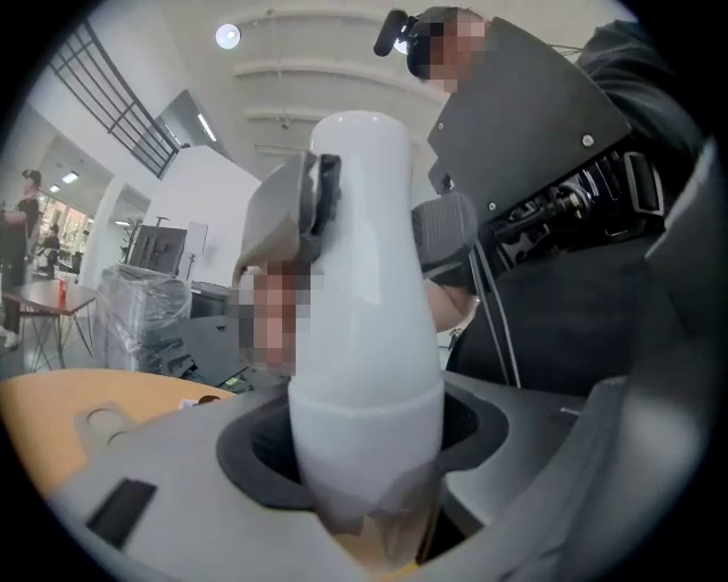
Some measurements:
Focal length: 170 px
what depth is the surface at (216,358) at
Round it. About 0.81 m.
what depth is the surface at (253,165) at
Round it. About 6.25 m.
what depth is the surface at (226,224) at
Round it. About 2.73 m.
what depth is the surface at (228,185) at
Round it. About 2.77 m.
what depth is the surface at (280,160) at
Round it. About 6.72 m.
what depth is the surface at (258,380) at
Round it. About 0.96 m.
